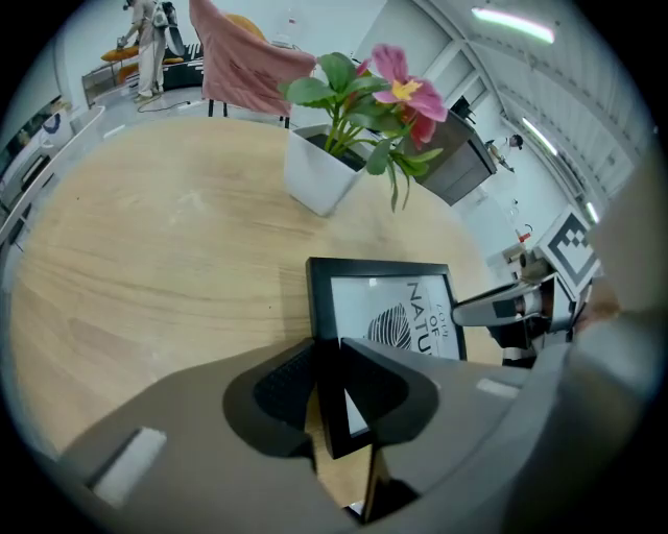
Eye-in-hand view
Query: which one is more distant pixel (273, 252) or pixel (200, 283)
(A) pixel (200, 283) (B) pixel (273, 252)
Result: B
Query: Pixel (296, 251) nearer to the lens than pixel (215, 315)?
(A) Yes (B) No
Result: B
Query: i need the depth for pixel (301, 257)
(A) 22 cm (B) 36 cm (C) 14 cm
Result: C
Query: How far back from the lens is pixel (408, 257)?
(A) 20 cm (B) 29 cm
Result: A
Query: Pixel (301, 257) is how far from pixel (215, 315)?
(A) 25 cm (B) 8 cm (C) 43 cm (D) 14 cm
Result: B
Query: What's the depth of pixel (249, 231) in this frame?
(A) 13 cm (B) 26 cm (C) 6 cm
Result: A
Query: Straight-line distance, pixel (200, 283) to pixel (273, 252)?
(A) 2 cm (B) 4 cm (C) 6 cm
Result: C
